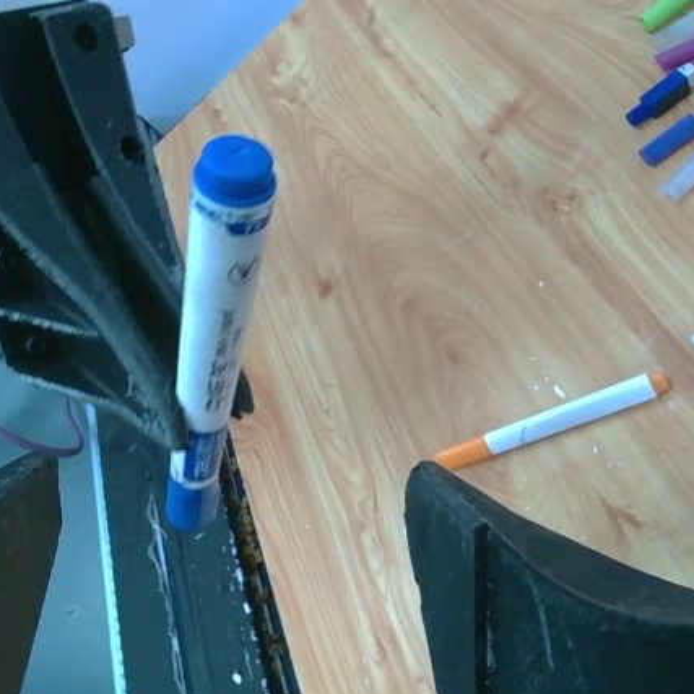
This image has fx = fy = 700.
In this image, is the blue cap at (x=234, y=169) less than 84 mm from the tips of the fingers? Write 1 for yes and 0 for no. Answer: 1
